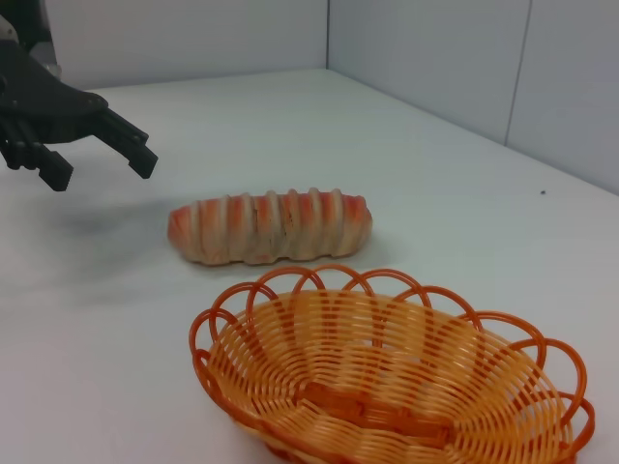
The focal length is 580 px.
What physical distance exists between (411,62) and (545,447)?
2.064 ft

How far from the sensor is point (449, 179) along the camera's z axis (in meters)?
0.57

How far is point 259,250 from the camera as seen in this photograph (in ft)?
1.33

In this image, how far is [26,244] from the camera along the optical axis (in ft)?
1.47

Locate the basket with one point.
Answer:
[223, 301]

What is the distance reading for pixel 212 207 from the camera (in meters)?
0.41

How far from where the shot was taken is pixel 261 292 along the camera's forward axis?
35.4 cm

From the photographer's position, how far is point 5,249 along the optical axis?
1.445 ft

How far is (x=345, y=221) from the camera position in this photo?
41.6 cm

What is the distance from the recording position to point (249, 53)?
0.94 metres

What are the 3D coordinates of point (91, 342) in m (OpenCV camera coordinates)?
(-0.131, 0.064, 0.344)

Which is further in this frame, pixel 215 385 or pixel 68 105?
pixel 68 105

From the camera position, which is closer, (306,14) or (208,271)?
(208,271)

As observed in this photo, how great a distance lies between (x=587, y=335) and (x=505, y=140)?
0.36 metres

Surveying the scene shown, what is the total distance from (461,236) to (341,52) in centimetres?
58.2

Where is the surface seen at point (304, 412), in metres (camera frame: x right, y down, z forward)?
(-0.006, 0.085, 0.280)

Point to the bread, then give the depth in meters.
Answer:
(272,225), 0.406 meters

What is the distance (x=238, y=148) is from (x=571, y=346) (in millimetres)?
413

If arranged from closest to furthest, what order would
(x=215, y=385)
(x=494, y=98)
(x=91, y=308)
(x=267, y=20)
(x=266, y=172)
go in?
(x=215, y=385), (x=91, y=308), (x=266, y=172), (x=494, y=98), (x=267, y=20)
